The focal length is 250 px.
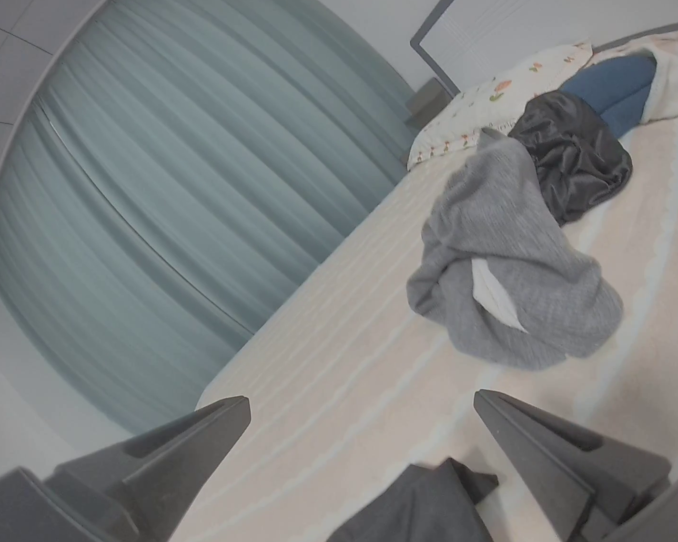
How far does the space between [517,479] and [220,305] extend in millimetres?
1459

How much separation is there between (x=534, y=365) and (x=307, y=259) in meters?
1.24

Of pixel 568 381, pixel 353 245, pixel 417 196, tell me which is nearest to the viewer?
pixel 568 381

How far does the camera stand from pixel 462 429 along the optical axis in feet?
0.51

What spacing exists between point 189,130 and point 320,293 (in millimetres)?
1158

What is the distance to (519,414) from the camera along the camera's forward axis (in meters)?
0.06

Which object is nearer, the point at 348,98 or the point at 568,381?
the point at 568,381

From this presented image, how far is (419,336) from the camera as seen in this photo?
27.3 centimetres

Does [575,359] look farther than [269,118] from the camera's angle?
No

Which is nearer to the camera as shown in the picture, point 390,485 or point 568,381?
point 568,381

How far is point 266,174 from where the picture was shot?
1.21 m

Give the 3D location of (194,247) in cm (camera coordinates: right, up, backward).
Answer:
(-78.7, 12.6, -124.2)

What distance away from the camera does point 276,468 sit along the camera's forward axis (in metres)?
0.28

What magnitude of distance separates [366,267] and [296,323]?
281 mm

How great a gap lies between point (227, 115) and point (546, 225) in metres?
1.45

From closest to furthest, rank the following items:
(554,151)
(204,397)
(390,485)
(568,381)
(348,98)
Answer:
(568,381) < (390,485) < (554,151) < (204,397) < (348,98)

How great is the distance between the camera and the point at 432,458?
6.09 inches

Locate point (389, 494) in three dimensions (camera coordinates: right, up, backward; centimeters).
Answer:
(3.6, -17.2, -14.6)

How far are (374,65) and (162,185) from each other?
53.69 inches

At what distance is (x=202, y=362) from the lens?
1388 millimetres

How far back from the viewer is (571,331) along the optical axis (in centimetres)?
11.3

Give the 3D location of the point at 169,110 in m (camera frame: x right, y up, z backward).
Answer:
(-0.936, 0.868, -1.053)

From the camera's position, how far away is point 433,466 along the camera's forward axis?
0.15 meters
